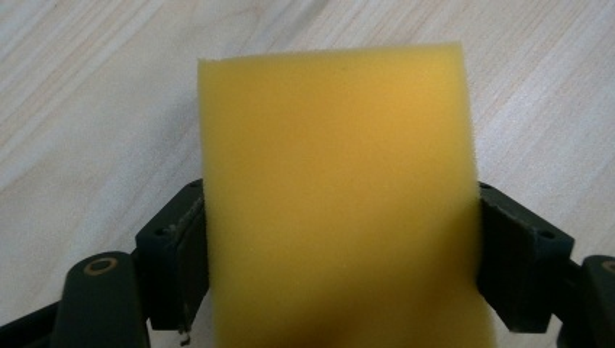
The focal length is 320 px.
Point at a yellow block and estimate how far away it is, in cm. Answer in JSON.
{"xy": [340, 174], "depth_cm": 7.8}
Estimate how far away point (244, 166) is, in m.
0.08
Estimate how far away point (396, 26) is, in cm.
11.2
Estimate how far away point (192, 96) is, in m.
0.11
